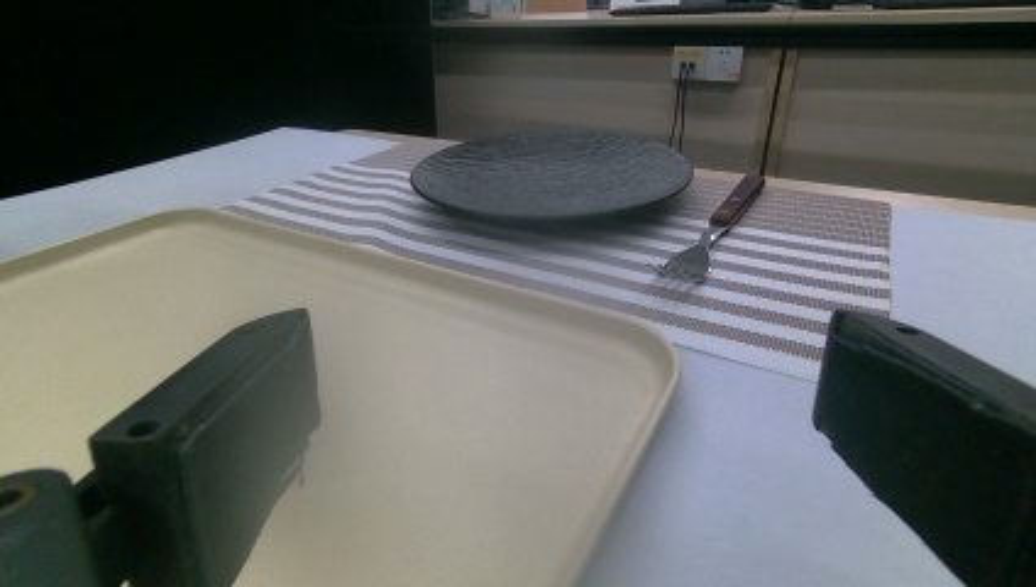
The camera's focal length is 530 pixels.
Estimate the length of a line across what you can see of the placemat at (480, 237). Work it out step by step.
True span ≈ 45.0 cm
Edges: (239, 201), (889, 298)
Span in pixels = √((889 − 239)² + (298 − 201)²) = 657 px
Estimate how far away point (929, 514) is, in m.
0.071
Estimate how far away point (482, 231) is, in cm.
35.5
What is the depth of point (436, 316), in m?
0.259
